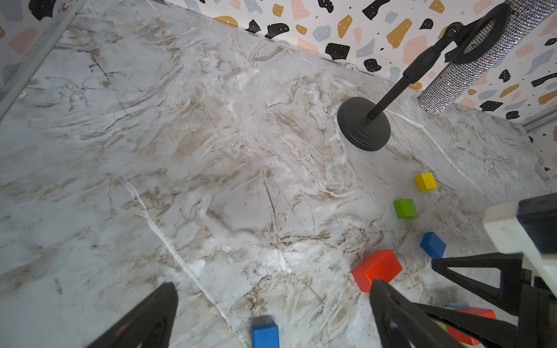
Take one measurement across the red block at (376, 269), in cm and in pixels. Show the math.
Real size ≈ 6.6 cm
Opposite edges: (356, 282), (396, 258)
Size in pixels = √((396 − 356)² + (282 − 258)²) = 47 px
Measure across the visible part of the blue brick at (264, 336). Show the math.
Real size ≈ 3.0 cm
Opposite edges: (252, 337), (278, 335)
Size in pixels = √((278 − 252)² + (337 − 335)²) = 26 px
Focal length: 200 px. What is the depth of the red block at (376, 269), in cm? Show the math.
Depth = focal length × real size ÷ size in pixels = 200 × 6.6 ÷ 47 = 28.1 cm
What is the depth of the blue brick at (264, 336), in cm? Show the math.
Depth = focal length × real size ÷ size in pixels = 200 × 3.0 ÷ 26 = 23.1 cm
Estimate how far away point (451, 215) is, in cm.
38.3
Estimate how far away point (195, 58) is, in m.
0.349
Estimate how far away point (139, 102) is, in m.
0.293
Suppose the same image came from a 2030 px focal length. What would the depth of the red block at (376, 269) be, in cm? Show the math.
Depth = focal length × real size ÷ size in pixels = 2030 × 6.6 ÷ 47 = 285.1 cm
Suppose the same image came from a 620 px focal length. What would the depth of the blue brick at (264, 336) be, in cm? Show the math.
Depth = focal length × real size ÷ size in pixels = 620 × 3.0 ÷ 26 = 71.5 cm
